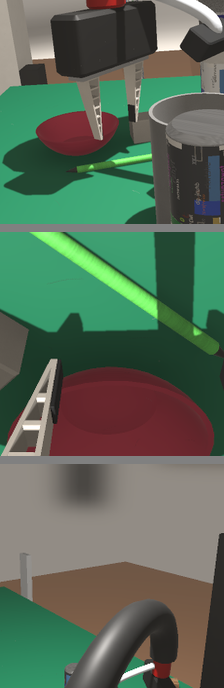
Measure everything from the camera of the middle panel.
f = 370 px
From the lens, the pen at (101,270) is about 6.1 in away.
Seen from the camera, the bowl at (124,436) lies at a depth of 9.6 in.
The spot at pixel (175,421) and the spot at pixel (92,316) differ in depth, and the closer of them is the spot at pixel (92,316).
